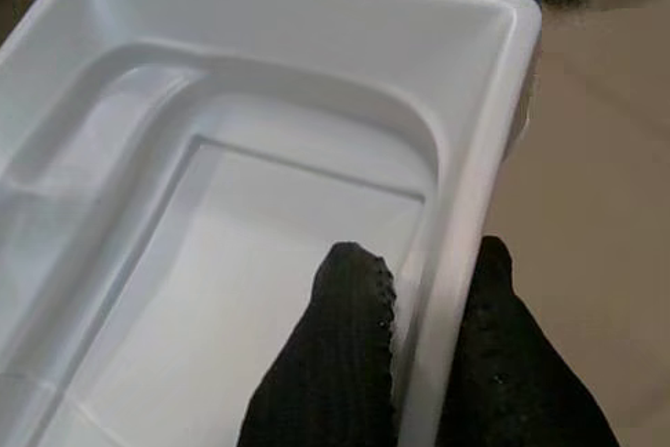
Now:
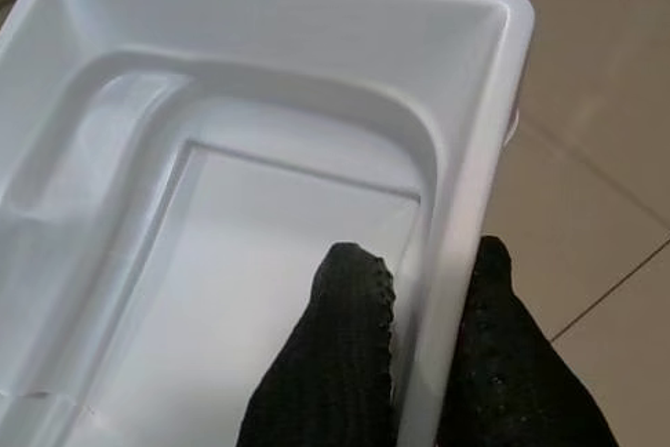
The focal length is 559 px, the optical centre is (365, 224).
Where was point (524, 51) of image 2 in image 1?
moved
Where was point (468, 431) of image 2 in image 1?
on the gripper
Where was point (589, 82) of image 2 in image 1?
out of view
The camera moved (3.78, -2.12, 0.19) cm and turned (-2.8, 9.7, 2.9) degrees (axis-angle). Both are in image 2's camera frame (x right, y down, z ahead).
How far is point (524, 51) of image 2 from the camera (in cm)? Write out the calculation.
In image 1: it moved, so can't triangulate
Depth ≈ 9.1 cm
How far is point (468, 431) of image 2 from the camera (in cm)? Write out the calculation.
In image 1: it moves with the camera, so can't triangulate
Depth ≈ 6.2 cm
